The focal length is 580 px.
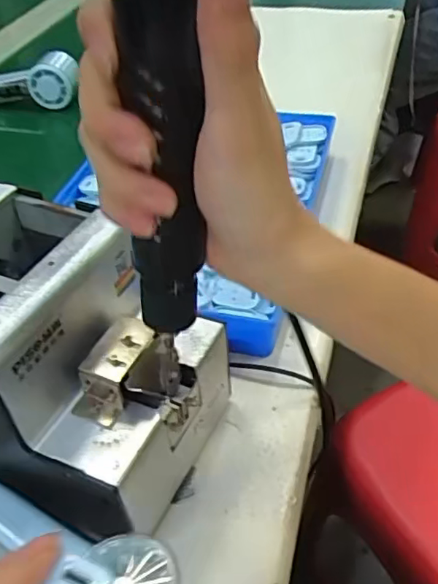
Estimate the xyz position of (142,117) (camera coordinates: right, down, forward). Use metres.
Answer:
(-0.027, -0.062, 0.209)

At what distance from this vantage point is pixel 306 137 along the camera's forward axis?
605 mm

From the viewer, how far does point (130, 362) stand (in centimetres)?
30.9

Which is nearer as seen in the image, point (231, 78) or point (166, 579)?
point (231, 78)

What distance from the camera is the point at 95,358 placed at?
0.311 m

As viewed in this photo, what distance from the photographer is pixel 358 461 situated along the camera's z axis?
2.279 ft

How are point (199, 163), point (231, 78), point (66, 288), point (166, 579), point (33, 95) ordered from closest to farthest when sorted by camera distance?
point (231, 78)
point (199, 163)
point (166, 579)
point (66, 288)
point (33, 95)

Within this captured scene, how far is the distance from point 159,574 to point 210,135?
201mm

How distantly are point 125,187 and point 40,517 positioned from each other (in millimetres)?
196

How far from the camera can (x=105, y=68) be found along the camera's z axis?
20.7cm

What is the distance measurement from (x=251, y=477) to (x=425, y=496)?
41.9 cm

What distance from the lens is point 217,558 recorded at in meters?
0.326

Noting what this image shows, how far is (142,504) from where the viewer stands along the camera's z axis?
0.341 m

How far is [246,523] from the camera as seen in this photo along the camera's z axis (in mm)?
342

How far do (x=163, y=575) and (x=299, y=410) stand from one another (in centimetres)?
16.5

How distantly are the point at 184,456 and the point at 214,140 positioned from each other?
23.5 cm

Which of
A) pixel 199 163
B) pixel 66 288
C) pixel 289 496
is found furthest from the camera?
pixel 289 496

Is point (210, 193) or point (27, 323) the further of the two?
point (27, 323)

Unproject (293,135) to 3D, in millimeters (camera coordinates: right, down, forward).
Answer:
(78, -162, 605)

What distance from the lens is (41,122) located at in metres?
0.798

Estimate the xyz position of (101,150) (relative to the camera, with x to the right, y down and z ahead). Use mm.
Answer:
(-43, -52, 216)

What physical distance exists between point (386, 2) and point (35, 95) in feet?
2.487

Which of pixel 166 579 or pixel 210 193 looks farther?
pixel 166 579
